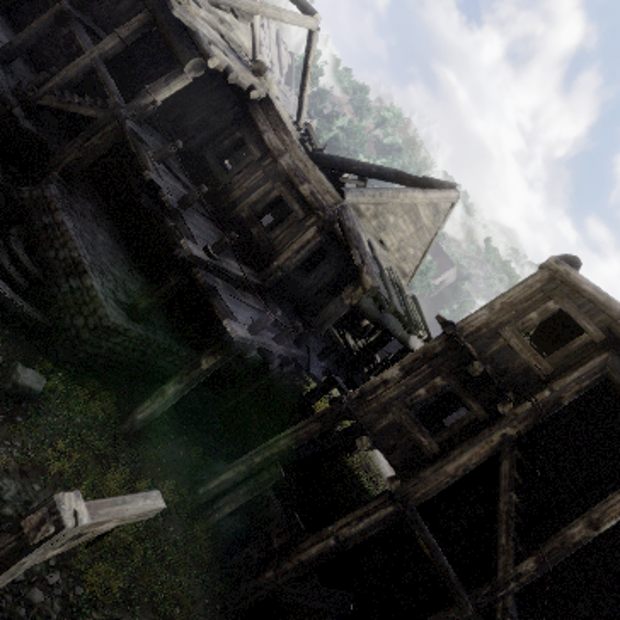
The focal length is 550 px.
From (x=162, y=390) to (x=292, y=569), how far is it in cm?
459

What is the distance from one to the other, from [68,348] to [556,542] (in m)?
10.5

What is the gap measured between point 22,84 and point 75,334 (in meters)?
9.74

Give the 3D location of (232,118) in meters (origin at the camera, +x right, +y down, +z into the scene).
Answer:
(-2.18, -5.51, 16.05)

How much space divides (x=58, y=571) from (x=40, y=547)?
19.1 feet

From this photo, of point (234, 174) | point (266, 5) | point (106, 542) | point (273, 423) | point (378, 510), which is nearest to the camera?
point (106, 542)

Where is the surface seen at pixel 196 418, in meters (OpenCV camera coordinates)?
(-2.85, 2.78, 14.08)

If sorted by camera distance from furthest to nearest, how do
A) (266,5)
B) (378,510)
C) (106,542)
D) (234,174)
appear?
(266,5) → (234,174) → (378,510) → (106,542)

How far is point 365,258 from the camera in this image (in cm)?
1371

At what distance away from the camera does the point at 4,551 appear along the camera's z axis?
4.25 metres

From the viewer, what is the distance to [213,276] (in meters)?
12.5

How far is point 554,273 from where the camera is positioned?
11249mm

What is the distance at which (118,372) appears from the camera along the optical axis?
1310 cm

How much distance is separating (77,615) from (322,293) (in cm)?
1082

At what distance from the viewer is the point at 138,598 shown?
9.79 metres

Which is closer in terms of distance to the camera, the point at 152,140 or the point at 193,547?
the point at 193,547

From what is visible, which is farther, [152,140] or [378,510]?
[152,140]

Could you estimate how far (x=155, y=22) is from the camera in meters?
14.9

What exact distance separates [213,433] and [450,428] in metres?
6.43

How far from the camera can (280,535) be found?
1151cm

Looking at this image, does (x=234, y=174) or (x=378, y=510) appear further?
(x=234, y=174)

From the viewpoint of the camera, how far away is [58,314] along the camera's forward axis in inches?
480

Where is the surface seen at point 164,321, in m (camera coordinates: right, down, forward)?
(-3.76, 0.31, 14.54)
